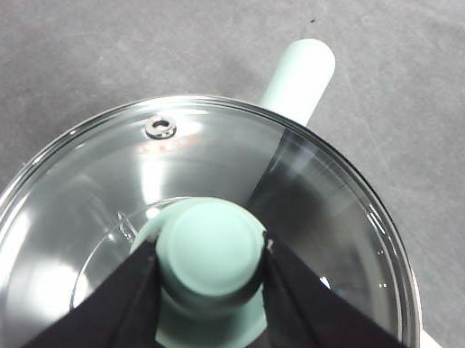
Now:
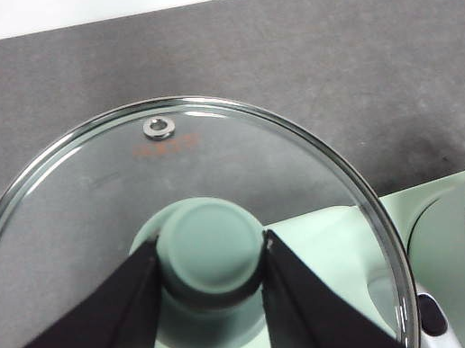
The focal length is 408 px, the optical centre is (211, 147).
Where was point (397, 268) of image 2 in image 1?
moved
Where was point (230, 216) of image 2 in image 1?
moved
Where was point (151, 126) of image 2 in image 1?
moved
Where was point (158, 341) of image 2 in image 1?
moved
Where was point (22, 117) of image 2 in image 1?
out of view
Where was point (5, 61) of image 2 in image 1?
out of view
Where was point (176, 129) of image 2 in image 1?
moved
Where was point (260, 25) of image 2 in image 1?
out of view
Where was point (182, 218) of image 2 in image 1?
moved
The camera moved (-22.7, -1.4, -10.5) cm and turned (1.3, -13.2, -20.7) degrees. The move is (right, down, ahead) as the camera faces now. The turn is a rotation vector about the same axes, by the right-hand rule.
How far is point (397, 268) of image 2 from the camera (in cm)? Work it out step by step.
Same point in image 1: it moved, so can't triangulate
Depth: about 15.3 cm
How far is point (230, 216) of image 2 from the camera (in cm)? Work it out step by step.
Same point in image 1: it moved, so can't triangulate
Depth: about 11.4 cm
